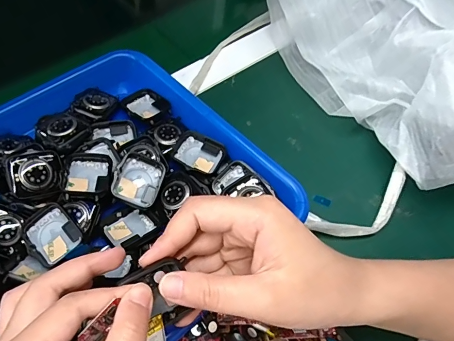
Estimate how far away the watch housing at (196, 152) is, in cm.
31.8
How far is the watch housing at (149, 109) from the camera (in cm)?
35.2
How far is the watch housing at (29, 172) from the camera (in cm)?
28.7
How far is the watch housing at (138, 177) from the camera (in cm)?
29.6
